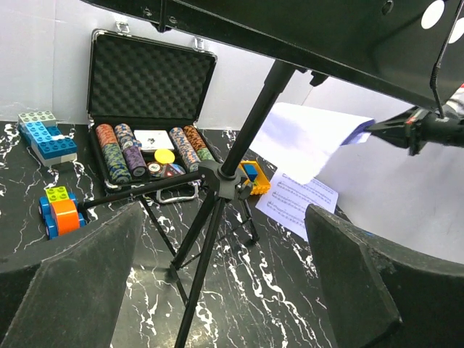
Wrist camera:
Is the stand leg near 206,250 left or right of the gripper, and by how much? Round it.
Answer: Left by 2 centimeters.
how far till the fingertips are even with the tripod
Round it.
Answer: 15 centimeters.
How far does the stand leg near 206,250 lie from the point of view of this shot? Round it.
Answer: 36 centimeters.
